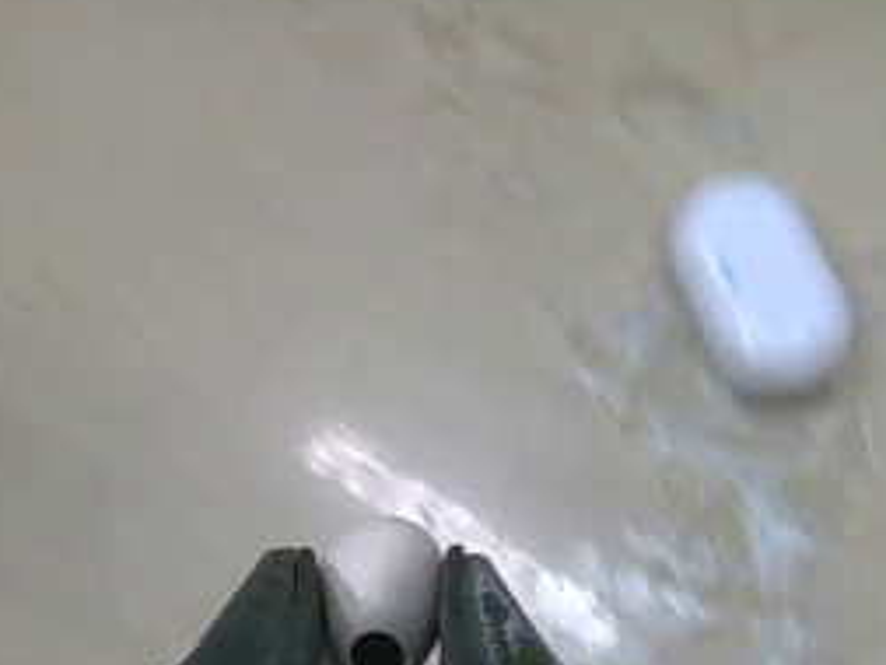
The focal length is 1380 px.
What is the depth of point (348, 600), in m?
0.139
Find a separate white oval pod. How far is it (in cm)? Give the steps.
Position in the image: (761, 288)
Endpoints: (707, 182), (811, 389)
Span in the image = √((811 − 707)² + (389 − 182)²) = 232 px
True span ≈ 6.7 cm
Depth = focal length × true span ÷ span in the image = 1380 × 6.7 ÷ 232 = 39.9 cm
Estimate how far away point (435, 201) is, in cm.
44.6
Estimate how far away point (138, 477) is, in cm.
43.4
